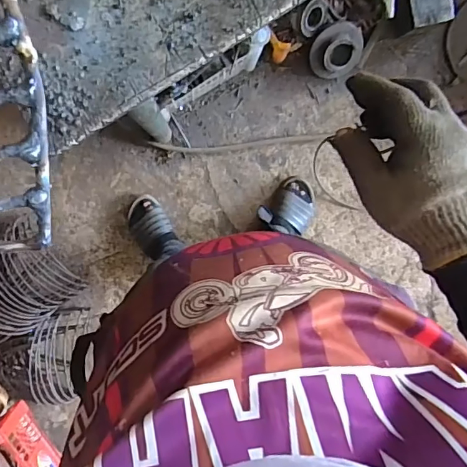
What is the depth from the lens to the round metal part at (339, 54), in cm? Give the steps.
Opposite edges: (336, 22), (336, 79)
True size across the view ≈ 14.3 cm
Apparent size = 79 - 22 = 57 px
Focal length ≈ 460 px
Depth = focal length · true size / apparent size = 460 · 14.3 / 57 = 115.4 cm
